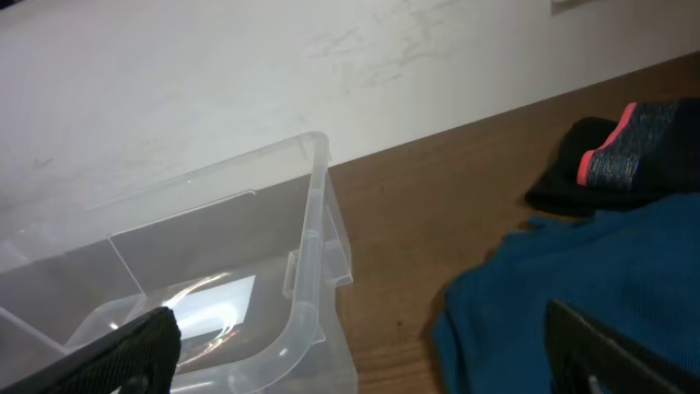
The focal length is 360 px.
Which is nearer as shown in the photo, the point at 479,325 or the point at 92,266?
the point at 479,325

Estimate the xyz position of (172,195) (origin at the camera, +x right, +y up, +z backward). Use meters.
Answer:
(-0.199, 0.000, -0.403)

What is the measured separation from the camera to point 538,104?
0.586m

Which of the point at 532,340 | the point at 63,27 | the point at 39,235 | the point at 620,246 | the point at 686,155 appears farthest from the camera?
the point at 63,27

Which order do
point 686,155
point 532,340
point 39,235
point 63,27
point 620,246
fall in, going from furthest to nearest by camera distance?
point 63,27, point 39,235, point 686,155, point 620,246, point 532,340

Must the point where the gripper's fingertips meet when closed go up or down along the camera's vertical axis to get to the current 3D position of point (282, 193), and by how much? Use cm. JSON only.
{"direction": "up", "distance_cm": 3.8}

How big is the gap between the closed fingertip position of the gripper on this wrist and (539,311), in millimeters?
176

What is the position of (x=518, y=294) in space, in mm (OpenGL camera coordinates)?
(114, -66, -233)

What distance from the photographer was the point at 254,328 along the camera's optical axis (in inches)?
13.76

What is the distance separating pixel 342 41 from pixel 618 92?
0.429 m

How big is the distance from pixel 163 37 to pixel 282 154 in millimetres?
321

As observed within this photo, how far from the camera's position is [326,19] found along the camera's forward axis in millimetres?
532

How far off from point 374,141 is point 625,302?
0.460 meters

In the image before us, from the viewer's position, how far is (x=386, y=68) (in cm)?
56.8

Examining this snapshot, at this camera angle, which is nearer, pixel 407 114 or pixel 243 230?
pixel 243 230

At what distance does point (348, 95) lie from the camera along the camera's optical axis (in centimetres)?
58.7

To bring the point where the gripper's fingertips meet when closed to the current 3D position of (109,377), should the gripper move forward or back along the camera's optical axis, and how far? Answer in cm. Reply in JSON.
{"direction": "back", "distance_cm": 2.7}

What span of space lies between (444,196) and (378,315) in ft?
0.626

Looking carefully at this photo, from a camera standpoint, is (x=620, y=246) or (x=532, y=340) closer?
(x=532, y=340)

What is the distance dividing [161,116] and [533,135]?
58.4 cm

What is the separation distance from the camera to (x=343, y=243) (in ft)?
1.217

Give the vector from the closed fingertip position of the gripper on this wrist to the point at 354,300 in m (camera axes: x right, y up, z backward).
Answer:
(0.008, -0.066, -0.248)

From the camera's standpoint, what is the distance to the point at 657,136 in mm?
339

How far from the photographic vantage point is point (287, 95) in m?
0.583

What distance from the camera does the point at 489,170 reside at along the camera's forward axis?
1.522ft

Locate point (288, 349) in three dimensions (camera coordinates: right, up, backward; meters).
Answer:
(-0.024, -0.064, -0.147)

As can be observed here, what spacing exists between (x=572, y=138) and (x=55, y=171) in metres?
0.810
